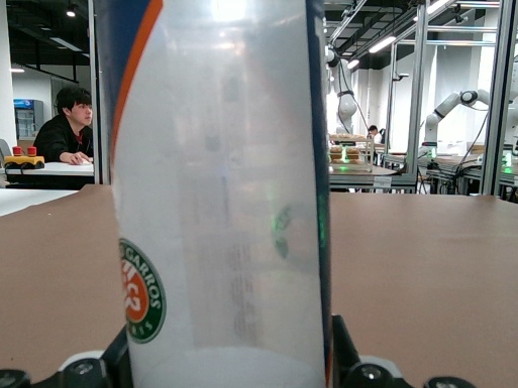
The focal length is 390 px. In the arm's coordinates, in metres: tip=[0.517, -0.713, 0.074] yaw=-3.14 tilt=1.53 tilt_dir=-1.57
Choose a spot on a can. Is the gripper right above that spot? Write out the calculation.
Can: at (211, 36)
Spot straight below the gripper: below the image
Error right in the image ≈ -0.003 m
Error up in the image ≈ -0.054 m, ignoring height (the point only appears above the landing spot because of the viewpoint)
Image right, in the arm's axes = (cos(yaw), sin(yaw)) = (cos(-3.14), sin(-3.14)) = (-1.000, -0.002)
Image up, in the arm's axes = (-sin(yaw), cos(yaw)) = (0.002, -1.000)
Move = error right × image right + error up × image up = -0.003 × (-1.000, -0.002) + (-0.054) × (0.002, -1.000) = (0.003, 0.054) m
Target = tip + move = (0.517, -0.713) + (0.003, 0.054) = (0.520, -0.659) m
Distance to move = √(0.003² + 0.054²) = 0.054 m
Lined up (within 0.02 m)? 0.054 ≥ 0.02, so no
